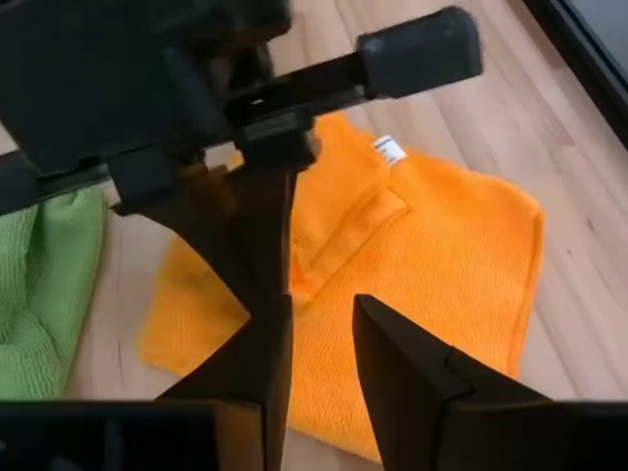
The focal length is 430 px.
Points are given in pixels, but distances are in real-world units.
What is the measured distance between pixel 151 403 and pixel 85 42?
83 millimetres

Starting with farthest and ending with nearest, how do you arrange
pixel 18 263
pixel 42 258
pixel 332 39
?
pixel 332 39, pixel 42 258, pixel 18 263

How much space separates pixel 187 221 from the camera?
0.494ft

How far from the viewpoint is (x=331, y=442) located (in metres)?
0.207

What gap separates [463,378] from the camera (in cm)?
6.5

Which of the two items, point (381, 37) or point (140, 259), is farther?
point (140, 259)

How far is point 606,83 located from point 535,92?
0.050 meters

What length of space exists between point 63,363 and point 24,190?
0.351 ft

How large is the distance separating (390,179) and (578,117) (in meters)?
0.183

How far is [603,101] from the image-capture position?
350 mm

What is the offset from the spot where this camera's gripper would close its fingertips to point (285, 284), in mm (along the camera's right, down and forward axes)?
(-16, 1, 62)

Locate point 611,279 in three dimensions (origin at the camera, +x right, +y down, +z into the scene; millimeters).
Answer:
(189, 28, 279)

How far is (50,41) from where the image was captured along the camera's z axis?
0.086m

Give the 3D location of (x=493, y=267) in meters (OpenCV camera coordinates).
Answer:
(0.107, 0.019, 0.259)

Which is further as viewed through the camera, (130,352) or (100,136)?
(130,352)

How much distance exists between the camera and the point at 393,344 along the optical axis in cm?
7.8

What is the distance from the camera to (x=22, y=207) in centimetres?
14.1

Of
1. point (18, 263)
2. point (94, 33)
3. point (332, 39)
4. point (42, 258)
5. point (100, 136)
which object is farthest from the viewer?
point (332, 39)

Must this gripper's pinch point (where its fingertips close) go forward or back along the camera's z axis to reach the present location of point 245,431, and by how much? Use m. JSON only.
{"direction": "back", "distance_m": 0.065}

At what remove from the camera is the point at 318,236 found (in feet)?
0.826

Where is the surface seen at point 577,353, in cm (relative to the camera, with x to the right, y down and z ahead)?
(15.2, 6.9, 25.2)

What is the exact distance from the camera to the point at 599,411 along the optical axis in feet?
0.120

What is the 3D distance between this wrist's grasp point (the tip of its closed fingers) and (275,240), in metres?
0.057

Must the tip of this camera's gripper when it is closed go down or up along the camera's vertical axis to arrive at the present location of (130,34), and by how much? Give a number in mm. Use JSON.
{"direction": "up", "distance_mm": 62}

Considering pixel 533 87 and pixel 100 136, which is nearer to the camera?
pixel 100 136

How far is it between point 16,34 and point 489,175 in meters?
0.291

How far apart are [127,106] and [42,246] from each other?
6.65 inches
